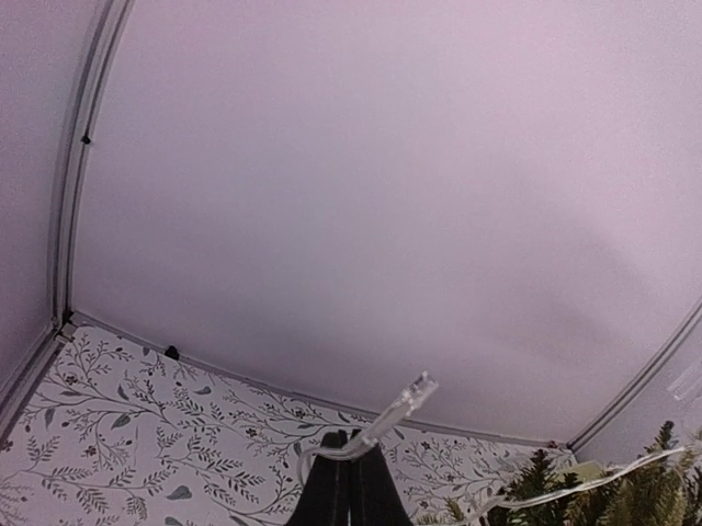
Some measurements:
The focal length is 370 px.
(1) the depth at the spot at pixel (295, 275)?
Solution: 19.4 in
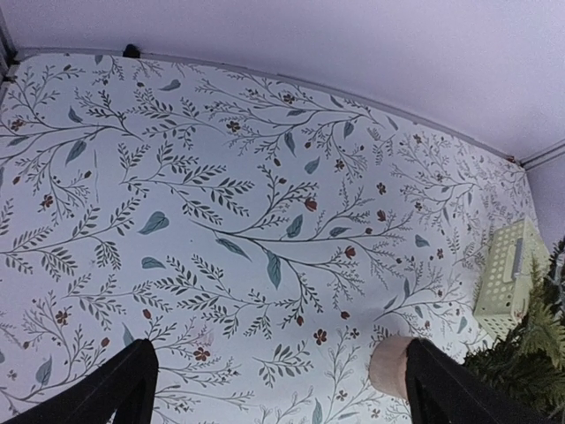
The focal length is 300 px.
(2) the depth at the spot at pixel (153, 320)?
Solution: 9.9 in
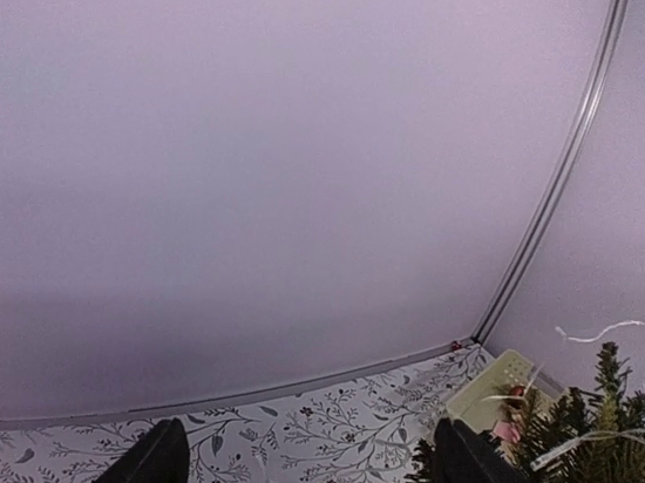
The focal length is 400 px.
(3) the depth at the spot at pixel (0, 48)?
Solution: 8.4 in
